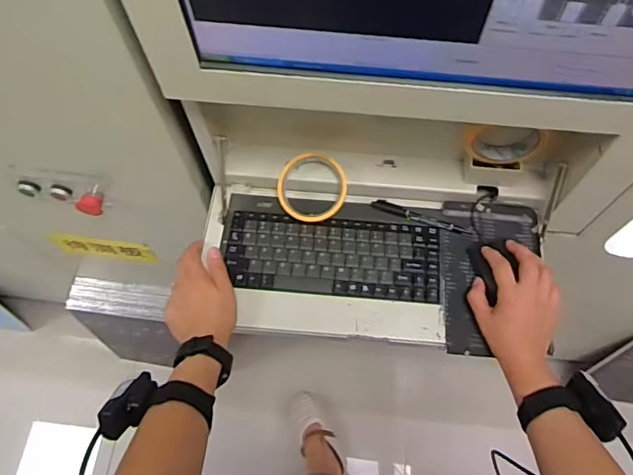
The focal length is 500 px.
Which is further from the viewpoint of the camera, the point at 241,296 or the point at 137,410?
the point at 241,296

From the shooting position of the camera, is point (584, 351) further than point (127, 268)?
Yes

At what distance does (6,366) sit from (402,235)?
142.0 centimetres

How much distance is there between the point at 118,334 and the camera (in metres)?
1.20

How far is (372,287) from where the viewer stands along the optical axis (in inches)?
24.45

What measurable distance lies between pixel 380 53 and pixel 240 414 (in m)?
1.07

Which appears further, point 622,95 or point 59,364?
point 59,364

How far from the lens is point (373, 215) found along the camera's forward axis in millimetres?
664

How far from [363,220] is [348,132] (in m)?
0.15

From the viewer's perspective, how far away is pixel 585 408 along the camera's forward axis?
1.647 ft

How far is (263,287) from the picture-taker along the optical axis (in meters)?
0.62

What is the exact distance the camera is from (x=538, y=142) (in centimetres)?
58.9

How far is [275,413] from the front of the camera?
130.2 cm

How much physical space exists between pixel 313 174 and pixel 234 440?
865 millimetres

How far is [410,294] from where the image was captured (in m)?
0.62

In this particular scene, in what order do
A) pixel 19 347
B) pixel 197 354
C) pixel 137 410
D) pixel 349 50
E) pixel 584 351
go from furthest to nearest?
1. pixel 19 347
2. pixel 584 351
3. pixel 197 354
4. pixel 137 410
5. pixel 349 50

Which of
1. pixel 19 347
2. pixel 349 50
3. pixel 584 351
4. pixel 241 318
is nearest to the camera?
pixel 349 50

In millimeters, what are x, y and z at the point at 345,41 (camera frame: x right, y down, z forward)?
(25, -169, 428)

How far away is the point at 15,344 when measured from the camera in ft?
5.07

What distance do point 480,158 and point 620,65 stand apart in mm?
224

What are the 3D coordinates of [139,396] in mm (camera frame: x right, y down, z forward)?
(-172, 155, 494)

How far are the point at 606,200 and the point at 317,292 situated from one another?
1.213 feet

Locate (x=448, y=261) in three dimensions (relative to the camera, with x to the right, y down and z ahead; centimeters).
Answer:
(17.0, 3.1, 63.0)
